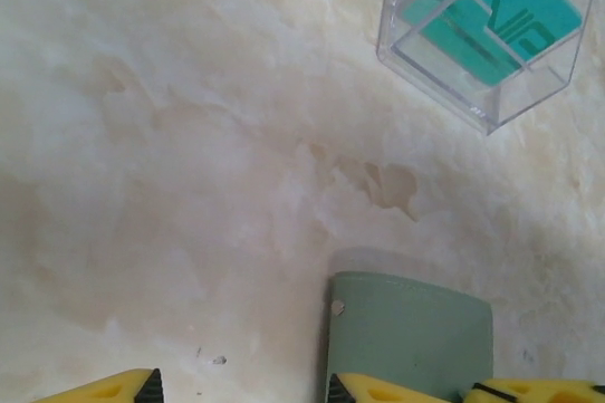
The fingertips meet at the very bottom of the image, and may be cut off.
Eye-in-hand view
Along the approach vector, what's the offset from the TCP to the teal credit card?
18.9 cm
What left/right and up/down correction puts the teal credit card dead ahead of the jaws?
14.2 cm to the right, then 7.8 cm up
